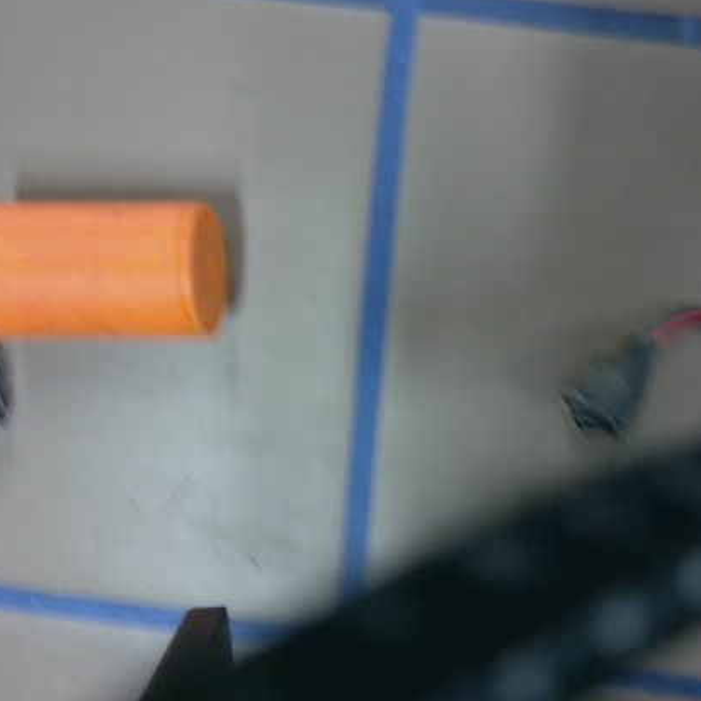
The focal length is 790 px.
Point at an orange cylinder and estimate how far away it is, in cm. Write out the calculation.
Location: (33, 267)
Opposite edges: (85, 202), (86, 333)
Size in pixels = √((86 - 85)² + (333 - 202)²) = 131 px
Real size ≈ 4.5 cm
Distance from the camera = focal length · real size / size in pixels = 790 · 4.5 / 131 = 27.1 cm
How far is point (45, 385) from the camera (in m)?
0.302
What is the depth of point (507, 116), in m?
0.281
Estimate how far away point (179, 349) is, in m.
0.300
